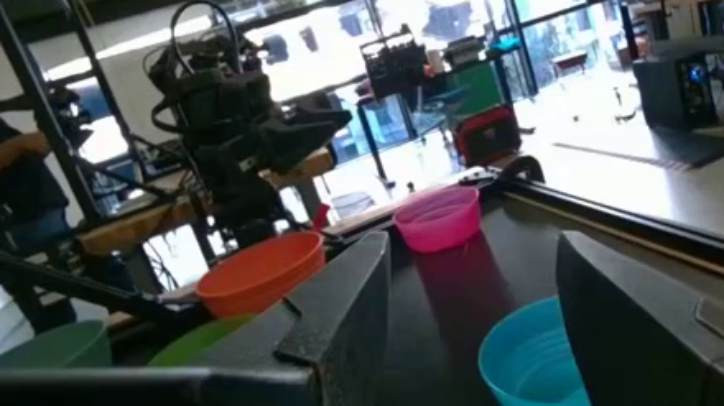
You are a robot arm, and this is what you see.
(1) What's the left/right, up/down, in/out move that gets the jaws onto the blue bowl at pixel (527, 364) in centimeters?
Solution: 5.5 cm right; 20.7 cm down; 21.4 cm forward
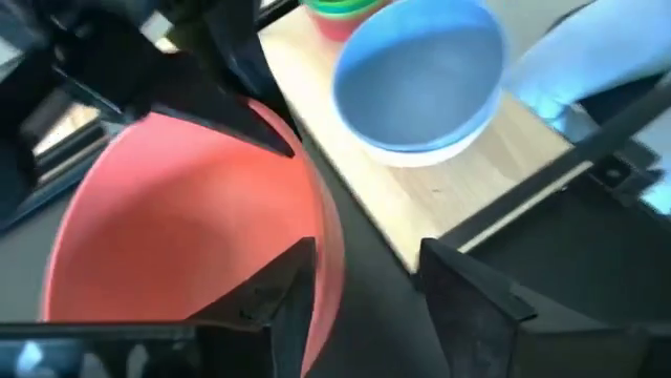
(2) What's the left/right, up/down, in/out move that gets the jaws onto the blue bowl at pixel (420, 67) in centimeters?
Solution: 6.9 cm right; 5.7 cm up; 25.2 cm forward
